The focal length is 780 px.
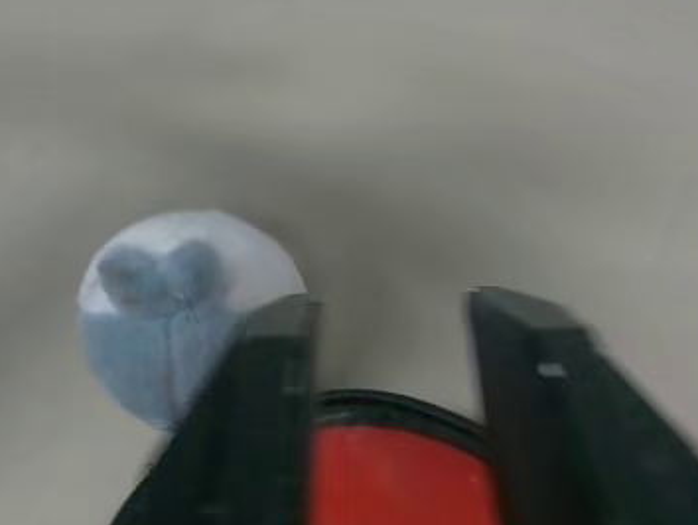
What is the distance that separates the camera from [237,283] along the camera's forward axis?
0.778ft

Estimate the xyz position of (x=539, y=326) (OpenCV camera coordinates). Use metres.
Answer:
(0.020, 0.007, 0.084)

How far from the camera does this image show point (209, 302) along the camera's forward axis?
0.233 metres

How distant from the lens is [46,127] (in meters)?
0.412

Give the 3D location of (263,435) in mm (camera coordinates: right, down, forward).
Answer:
(-8, 15, 69)

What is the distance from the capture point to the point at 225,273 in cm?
23.6

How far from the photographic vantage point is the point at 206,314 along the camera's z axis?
0.232 metres

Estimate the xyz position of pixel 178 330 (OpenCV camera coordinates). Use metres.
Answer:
(-0.051, 0.020, 0.231)

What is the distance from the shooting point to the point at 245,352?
0.080 meters

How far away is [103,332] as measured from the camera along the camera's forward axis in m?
0.235

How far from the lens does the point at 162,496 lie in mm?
65

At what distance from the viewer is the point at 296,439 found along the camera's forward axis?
0.226ft
